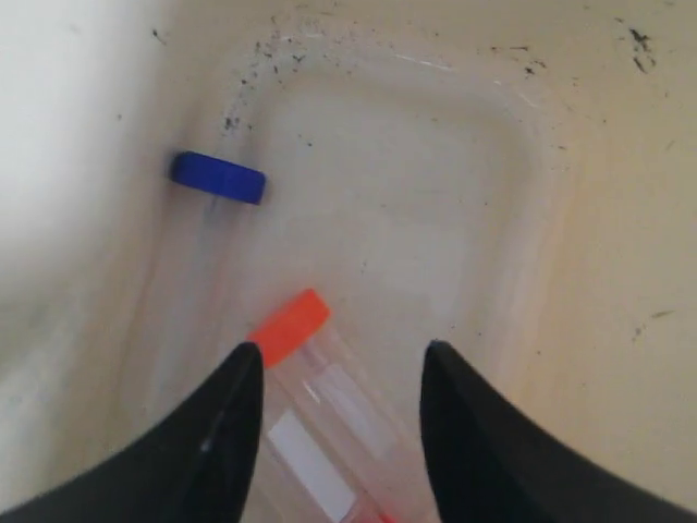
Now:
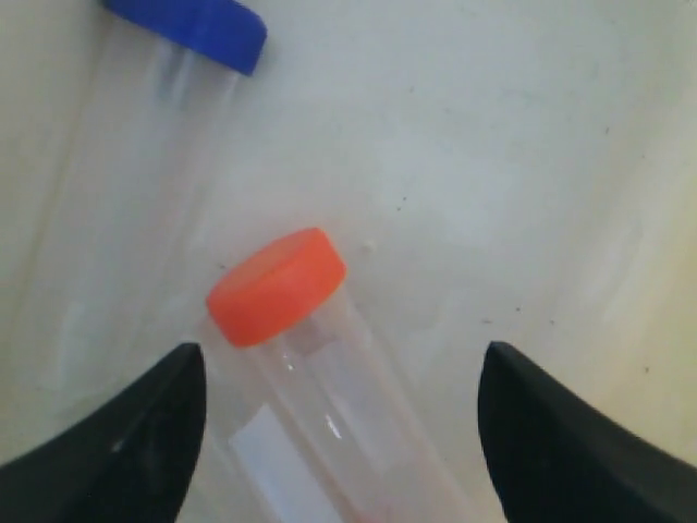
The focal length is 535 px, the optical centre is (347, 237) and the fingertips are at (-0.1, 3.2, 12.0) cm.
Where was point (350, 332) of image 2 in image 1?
[337, 352]
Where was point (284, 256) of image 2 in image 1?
[288, 303]
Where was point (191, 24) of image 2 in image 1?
[219, 182]
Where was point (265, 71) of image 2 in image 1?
[268, 200]
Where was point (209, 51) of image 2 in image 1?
[231, 195]
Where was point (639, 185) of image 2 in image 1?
[517, 233]
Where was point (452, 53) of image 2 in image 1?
[384, 173]
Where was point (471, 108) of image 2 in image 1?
[400, 202]
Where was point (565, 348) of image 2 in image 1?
[488, 347]
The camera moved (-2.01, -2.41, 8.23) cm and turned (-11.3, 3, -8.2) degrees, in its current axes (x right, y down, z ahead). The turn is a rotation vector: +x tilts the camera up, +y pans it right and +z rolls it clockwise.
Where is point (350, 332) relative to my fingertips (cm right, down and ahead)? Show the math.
In image 1: (337, 352)
Lens distortion: small
With the camera's turn undone = (337, 352) rotated by (11.3, -3, 8.2) degrees = (301, 241)
Parallax in y = 241 − 332 = -91 px
Pixels from centre = 241 − 237 = 4 px
Depth = (focal length × move down − pixels from centre × move ahead) / parallax = (535 × (-2.41) − 4 × 8.23) / (-91) = (-1289.35 − 32.92) / (-91) = -1322.27 / (-91) = 14.5 cm
Right of the camera = (x − centre x) × depth / focal length = (350 − 347) × 14.5 / 535 = 0.1 cm
Down from the camera = (y − centre y) × depth / focal length = (332 − 237) × 14.5 / 535 = 2.6 cm
Offset = (right, down, depth) − fingertips = (0.1, 2.6, 14.5) − (-0.1, 3.2, 12.0) = (0.2, -0.6, 2.5) cm
Between the fingers? no
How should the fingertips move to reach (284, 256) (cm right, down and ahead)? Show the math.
In image 1: (288, 303)
Lens distortion: small
With the camera's turn undone = (288, 303) rotated by (11.3, -3, 8.2) degrees = (258, 186)
Parallax in y = 186 − 256 = -70 px
Pixels from centre = 186 − 237 = -51 px
Depth = (focal length × move down − pixels from centre × move ahead) / parallax = (535 × (-2.41) − (-51) × 8.23) / (-70) = (-1289.35 − (-419.73)) / (-70) = -869.62 / (-70) = 12.4 cm
Right of the camera = (x − centre x) × depth / focal length = (284 − 347) × 12.4 / 535 = -1.5 cm
Down from the camera = (y − centre y) × depth / focal length = (256 − 237) × 12.4 / 535 = 0.4 cm
Offset = (right, down, depth) − fingertips = (-1.5, 0.4, 12.4) − (-0.1, 3.2, 12.0) = (-1.4, -2.8, 0.4) cm
Between the fingers? no
